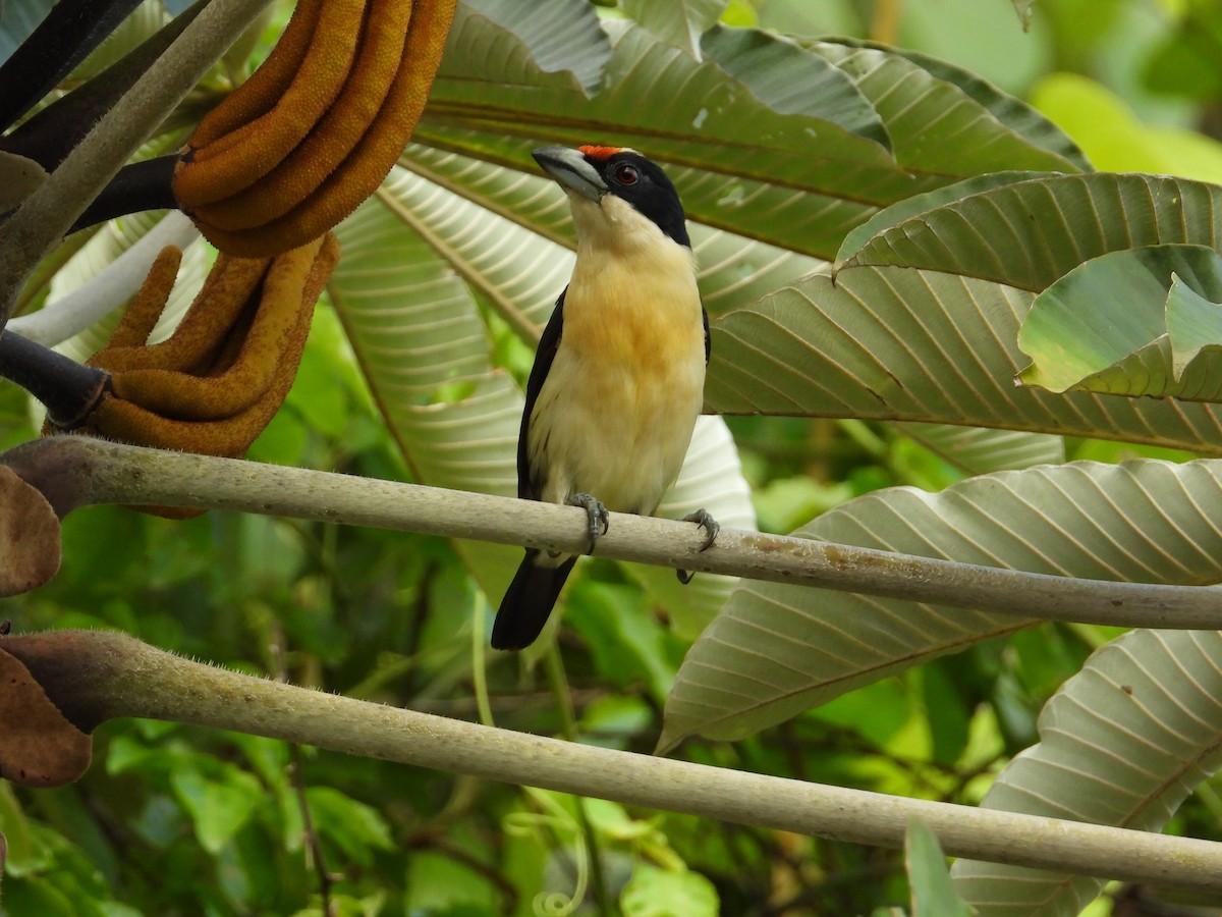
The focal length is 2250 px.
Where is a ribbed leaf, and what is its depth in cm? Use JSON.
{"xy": [450, 342], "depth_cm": 83.2}
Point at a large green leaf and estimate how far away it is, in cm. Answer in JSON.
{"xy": [739, 122], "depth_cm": 71.5}
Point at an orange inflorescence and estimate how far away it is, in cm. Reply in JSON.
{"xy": [212, 355], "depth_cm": 62.8}
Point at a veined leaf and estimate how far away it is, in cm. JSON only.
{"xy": [554, 221], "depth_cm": 84.4}
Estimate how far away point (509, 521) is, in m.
0.549
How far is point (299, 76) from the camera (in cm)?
57.1
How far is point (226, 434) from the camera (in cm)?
60.9
